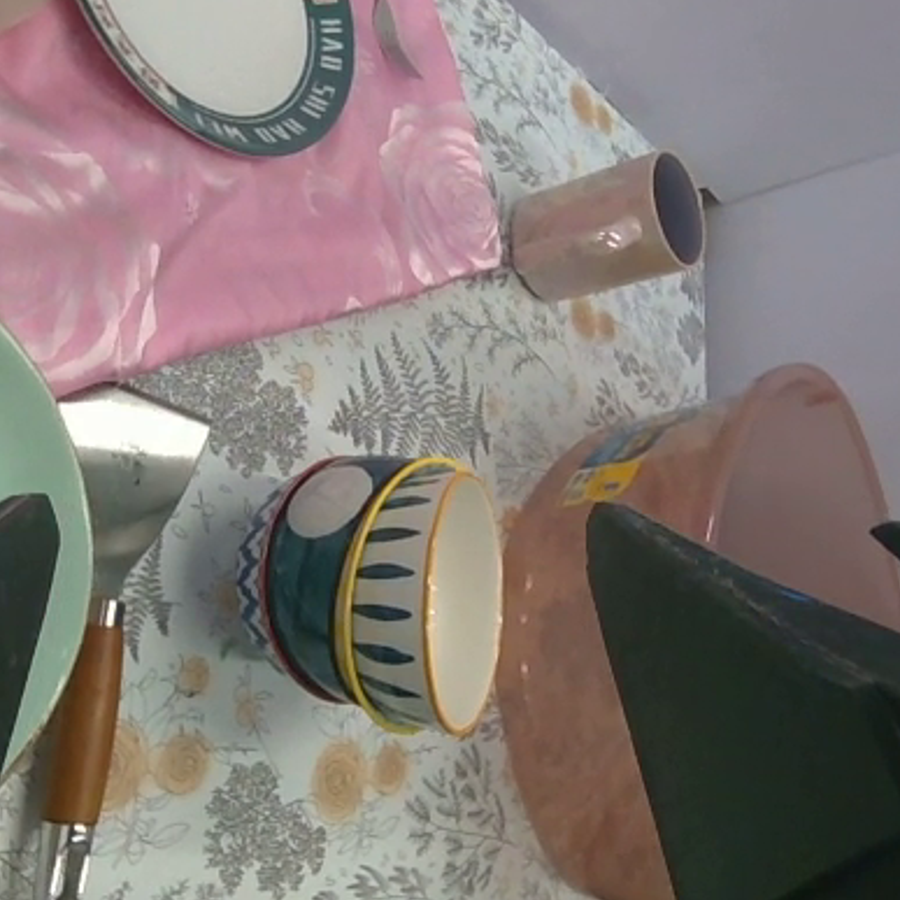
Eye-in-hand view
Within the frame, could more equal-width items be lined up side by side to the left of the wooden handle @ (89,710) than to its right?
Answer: no
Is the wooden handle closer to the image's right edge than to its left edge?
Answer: no
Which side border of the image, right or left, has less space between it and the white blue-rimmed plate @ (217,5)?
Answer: left
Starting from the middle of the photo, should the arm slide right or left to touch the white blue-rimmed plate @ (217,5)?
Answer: left
